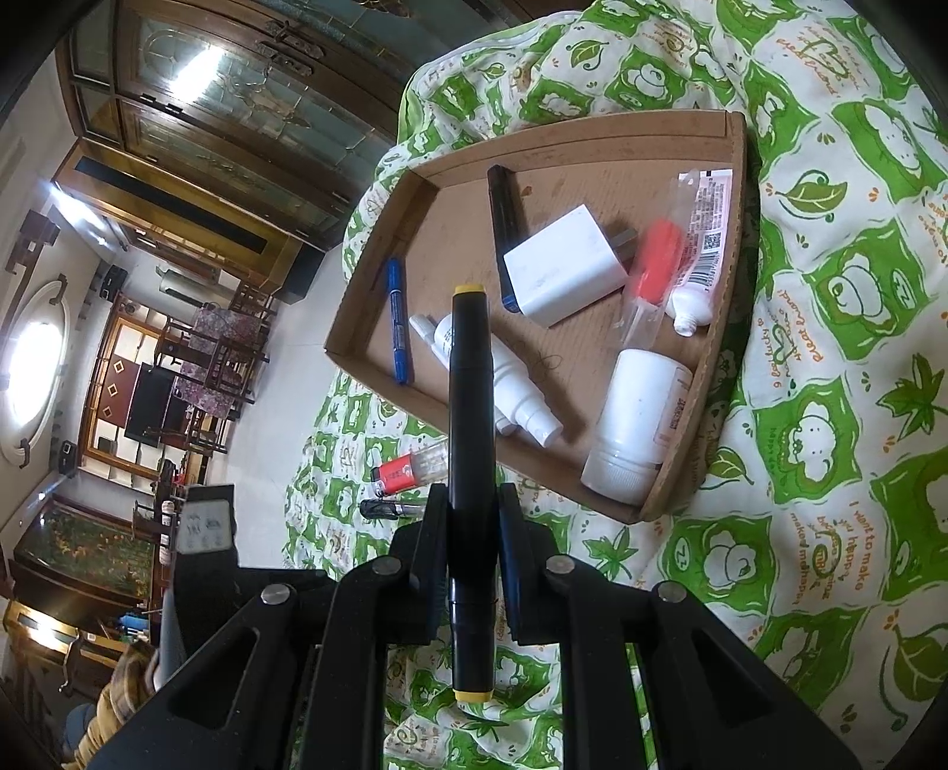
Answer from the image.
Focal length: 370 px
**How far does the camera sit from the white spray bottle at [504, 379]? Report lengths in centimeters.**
18.2

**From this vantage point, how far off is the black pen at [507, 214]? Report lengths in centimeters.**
23.2

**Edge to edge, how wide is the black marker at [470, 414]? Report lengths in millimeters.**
14

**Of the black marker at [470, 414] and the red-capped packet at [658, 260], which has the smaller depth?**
black marker

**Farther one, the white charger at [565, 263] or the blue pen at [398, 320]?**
blue pen

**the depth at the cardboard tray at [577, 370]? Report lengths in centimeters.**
18.0

